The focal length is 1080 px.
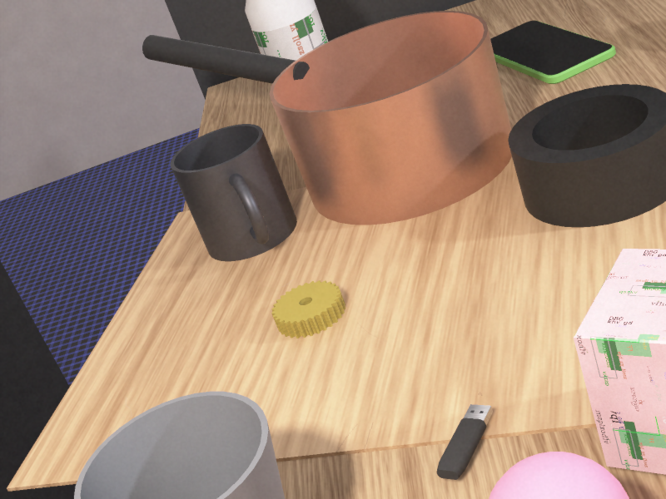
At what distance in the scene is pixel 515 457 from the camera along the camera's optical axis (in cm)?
53.4

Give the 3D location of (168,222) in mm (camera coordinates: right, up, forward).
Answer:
(-413, 68, 2701)

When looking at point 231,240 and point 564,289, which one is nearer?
point 564,289

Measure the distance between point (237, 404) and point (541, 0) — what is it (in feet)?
2.361

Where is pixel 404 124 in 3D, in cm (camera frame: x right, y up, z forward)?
(4.9, 8.6, 73.9)

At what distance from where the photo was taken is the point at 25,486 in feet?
2.111

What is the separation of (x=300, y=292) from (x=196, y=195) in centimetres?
12.8

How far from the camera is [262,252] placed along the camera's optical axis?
804 millimetres

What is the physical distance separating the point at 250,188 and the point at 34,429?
2.009 feet

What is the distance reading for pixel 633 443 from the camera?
0.487 m

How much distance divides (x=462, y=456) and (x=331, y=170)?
11.70 inches

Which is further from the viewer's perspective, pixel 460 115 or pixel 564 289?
pixel 460 115

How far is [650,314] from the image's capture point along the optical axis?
464 mm

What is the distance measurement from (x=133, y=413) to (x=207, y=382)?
0.164 ft

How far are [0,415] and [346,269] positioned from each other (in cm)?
60.5

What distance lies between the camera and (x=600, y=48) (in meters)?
0.916

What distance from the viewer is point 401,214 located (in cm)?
77.5

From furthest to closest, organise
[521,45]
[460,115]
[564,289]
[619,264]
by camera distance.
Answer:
[521,45], [460,115], [564,289], [619,264]

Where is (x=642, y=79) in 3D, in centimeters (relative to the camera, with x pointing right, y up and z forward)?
(24.7, 13.6, 85.8)

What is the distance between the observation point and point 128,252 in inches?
103.31

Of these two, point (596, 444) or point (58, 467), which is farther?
point (58, 467)

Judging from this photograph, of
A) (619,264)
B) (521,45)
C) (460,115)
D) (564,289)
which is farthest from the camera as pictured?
(521,45)

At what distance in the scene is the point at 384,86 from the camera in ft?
2.949
